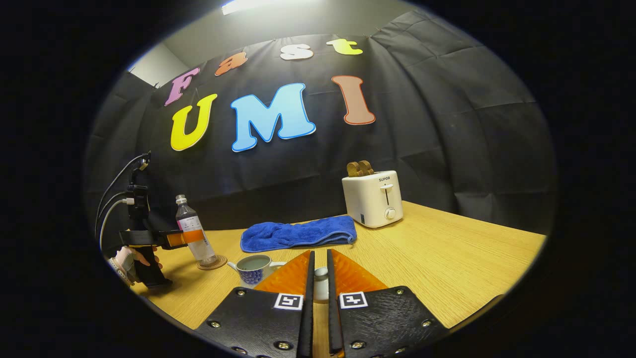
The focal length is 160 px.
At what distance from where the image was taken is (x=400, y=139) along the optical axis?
634mm

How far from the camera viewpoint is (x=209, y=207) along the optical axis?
0.61m

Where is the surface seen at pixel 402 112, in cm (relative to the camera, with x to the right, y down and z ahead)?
(39.3, -38.1, 61.1)

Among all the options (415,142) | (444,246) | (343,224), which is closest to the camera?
(444,246)

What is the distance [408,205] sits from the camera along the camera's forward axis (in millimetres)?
533

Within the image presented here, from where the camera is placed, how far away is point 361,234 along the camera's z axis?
0.38 meters

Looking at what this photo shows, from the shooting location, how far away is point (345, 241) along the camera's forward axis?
34.4cm

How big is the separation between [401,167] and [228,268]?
0.74 m

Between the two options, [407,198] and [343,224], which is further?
[407,198]

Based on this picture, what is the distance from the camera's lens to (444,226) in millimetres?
274

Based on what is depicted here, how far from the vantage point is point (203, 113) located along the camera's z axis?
588 millimetres

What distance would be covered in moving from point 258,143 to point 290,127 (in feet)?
0.51

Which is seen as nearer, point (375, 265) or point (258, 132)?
point (375, 265)

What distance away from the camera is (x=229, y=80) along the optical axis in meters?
0.62

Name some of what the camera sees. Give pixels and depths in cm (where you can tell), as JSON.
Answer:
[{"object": "small white teapot", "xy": [254, 268]}, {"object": "white toaster", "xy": [372, 199], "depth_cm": 38.9}, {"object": "wooden table", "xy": [447, 259]}, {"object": "blue towel", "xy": [298, 231], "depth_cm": 42.1}, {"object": "white lid", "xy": [320, 284]}]

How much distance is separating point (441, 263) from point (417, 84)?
0.81 metres

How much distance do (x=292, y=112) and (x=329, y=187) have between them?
1.319 feet

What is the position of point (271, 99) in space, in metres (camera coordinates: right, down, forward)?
(-0.225, -0.445, 0.626)
